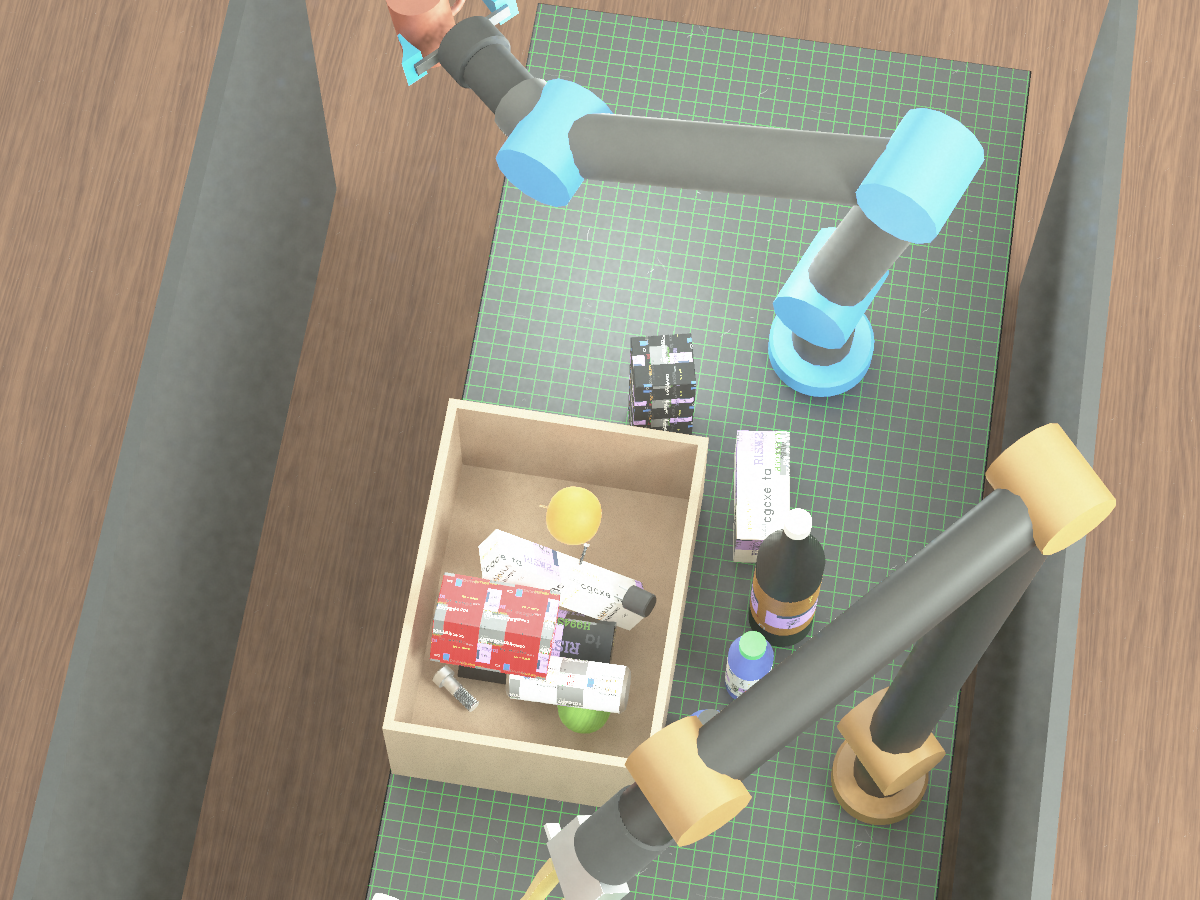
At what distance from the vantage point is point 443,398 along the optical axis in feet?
13.664

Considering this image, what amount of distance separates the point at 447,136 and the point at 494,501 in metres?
1.049

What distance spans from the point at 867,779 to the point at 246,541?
1110 millimetres

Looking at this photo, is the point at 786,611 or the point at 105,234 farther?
the point at 105,234

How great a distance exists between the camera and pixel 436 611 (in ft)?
10.374

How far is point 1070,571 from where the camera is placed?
10.146 feet

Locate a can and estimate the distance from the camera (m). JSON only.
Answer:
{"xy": [576, 685], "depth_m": 3.200}

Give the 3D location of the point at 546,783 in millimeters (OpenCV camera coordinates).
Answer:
(-60, 374, 3240)

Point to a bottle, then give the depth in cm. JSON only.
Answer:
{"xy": [787, 581], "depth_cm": 318.7}

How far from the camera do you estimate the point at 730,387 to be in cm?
349.8

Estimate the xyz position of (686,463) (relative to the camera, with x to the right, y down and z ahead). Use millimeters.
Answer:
(100, 16, 3338)

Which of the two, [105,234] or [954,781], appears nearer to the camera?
[954,781]

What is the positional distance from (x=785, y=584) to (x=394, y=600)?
986 millimetres

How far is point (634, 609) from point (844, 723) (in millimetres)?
279

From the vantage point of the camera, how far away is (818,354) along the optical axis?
344.3cm

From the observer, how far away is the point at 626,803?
2712mm

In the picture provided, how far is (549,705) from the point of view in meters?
3.336

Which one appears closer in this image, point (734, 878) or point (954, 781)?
point (734, 878)

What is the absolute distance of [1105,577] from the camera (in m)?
4.062
